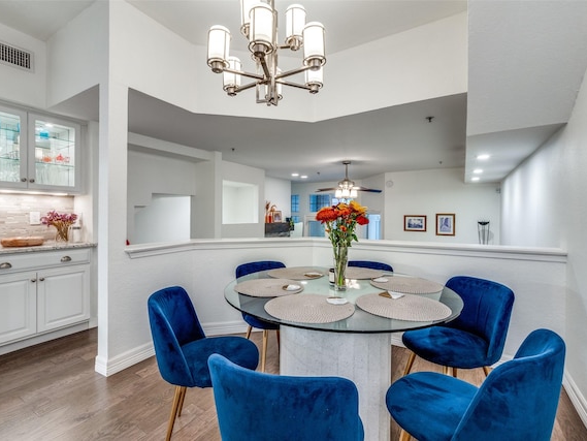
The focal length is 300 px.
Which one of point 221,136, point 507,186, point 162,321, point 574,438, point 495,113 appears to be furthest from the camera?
point 507,186

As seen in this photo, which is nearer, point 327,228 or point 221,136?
point 327,228

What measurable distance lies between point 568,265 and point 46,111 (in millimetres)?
4760

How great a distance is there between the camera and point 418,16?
8.44ft

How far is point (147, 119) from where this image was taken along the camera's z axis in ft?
11.0

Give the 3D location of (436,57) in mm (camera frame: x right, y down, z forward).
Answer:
(1248, -1422, 2648)

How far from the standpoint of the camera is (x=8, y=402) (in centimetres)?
193

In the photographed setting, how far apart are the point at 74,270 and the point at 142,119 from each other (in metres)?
1.75

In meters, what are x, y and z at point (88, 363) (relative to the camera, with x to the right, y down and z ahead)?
(-1.71, 1.19, 2.47)

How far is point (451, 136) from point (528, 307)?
8.32 ft

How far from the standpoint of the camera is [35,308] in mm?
2725

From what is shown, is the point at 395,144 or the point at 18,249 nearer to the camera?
the point at 18,249

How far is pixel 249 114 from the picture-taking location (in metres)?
3.25

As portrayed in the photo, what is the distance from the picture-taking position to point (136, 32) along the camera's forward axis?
249 centimetres

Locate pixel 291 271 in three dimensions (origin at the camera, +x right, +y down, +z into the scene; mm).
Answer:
(-19, 397, 2363)

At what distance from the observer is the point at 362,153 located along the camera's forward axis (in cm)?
520

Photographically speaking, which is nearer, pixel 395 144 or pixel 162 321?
pixel 162 321

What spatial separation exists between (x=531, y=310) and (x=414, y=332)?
111 cm

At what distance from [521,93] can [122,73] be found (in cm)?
300

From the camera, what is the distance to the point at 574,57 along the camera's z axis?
1832 mm

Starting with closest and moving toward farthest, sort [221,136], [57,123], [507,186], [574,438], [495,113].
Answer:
[574,438] < [495,113] < [57,123] < [221,136] < [507,186]

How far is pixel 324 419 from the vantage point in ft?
2.65

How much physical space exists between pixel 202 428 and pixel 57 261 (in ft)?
7.36
